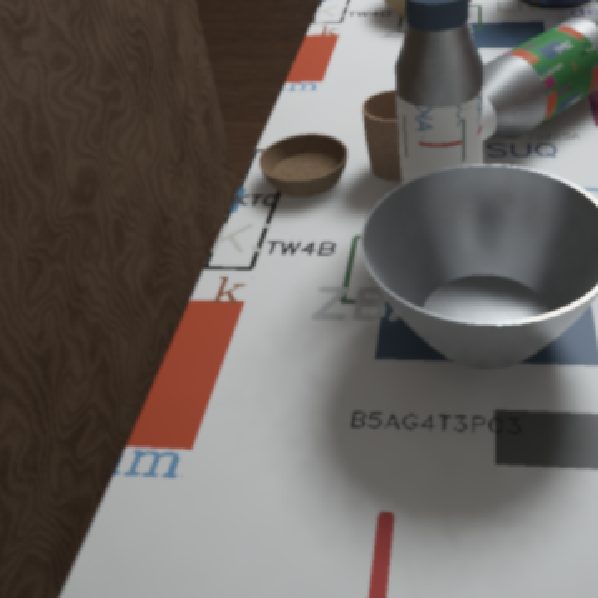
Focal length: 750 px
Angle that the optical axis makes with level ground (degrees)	42 deg
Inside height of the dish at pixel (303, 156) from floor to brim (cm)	1.1cm
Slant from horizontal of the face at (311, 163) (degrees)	0 deg
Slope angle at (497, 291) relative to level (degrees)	0 deg
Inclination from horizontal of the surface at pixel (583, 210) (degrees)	73 deg
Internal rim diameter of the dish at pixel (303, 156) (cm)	5.0cm
